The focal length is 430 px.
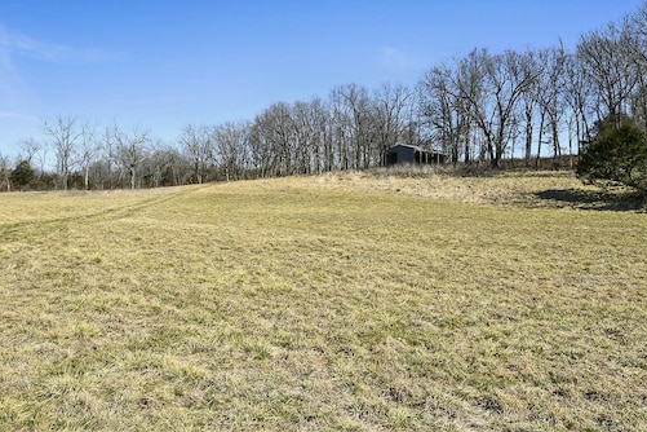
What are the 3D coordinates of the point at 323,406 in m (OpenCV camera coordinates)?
(0.00, 1.61, 3.75)

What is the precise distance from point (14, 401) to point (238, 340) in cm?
218

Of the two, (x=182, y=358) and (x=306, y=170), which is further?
(x=306, y=170)

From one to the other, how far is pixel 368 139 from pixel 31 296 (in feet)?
189

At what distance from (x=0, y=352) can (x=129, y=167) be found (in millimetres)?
60337

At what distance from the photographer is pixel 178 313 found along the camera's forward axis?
5924mm

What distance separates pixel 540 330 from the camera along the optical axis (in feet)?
18.3

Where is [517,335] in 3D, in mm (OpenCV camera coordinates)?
(2345, 1442, 5405)

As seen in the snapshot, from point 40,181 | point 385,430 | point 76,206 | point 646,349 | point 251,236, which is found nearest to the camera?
point 385,430

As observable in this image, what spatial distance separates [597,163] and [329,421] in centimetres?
2599

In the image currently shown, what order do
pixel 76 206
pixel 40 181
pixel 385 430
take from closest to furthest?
pixel 385 430, pixel 76 206, pixel 40 181

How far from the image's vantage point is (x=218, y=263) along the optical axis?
873cm

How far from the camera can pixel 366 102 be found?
61.7 meters

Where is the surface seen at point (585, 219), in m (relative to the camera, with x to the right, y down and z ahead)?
(9.50, 0.09, 16.01)

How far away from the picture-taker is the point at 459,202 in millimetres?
24422

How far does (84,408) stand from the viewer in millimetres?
3538

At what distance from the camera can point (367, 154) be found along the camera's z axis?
6238cm

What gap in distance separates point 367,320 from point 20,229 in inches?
387

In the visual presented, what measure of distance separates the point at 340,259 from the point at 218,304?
11.6ft

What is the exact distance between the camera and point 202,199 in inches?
960

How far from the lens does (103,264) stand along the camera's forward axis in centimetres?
808

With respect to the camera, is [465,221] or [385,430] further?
[465,221]

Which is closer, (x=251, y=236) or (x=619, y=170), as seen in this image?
(x=251, y=236)
